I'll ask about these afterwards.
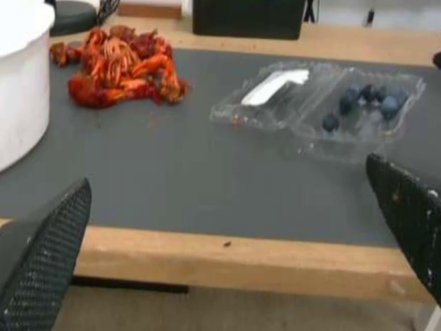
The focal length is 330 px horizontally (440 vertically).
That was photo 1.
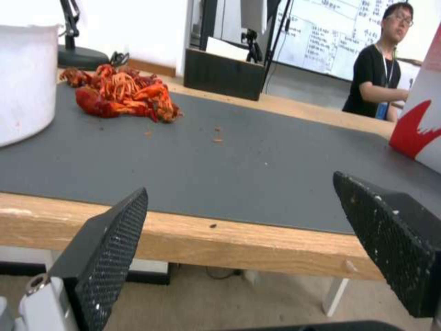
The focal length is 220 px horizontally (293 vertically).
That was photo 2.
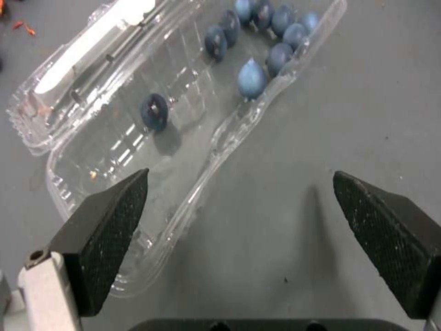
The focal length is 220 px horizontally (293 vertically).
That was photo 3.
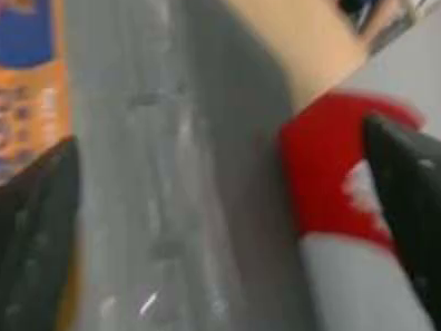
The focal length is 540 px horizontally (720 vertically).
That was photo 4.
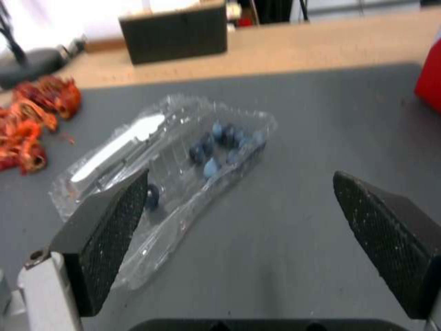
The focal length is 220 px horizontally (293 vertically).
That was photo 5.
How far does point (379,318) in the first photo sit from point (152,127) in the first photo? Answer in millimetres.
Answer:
1114 millimeters
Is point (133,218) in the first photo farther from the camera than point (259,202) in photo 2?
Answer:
yes
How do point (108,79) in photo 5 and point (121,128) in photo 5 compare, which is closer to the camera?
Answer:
point (121,128) in photo 5
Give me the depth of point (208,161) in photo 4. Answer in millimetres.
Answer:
315 millimeters
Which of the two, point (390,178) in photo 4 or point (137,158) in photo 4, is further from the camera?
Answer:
point (137,158) in photo 4
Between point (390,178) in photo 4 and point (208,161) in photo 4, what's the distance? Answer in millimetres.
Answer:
202 millimeters
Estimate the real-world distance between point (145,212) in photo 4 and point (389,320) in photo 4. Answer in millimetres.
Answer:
144 millimeters
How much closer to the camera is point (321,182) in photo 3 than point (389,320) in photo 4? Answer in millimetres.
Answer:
169 millimeters
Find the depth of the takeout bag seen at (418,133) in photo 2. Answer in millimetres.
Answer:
475 millimeters
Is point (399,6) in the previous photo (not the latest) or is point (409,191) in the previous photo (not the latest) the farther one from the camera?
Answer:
point (399,6) in the previous photo (not the latest)
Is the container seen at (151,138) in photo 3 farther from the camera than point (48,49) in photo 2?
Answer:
no
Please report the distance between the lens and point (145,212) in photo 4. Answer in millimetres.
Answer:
249 millimeters
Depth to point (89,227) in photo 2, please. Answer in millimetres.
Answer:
85 millimeters
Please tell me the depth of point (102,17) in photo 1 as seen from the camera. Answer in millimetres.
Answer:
693 millimeters
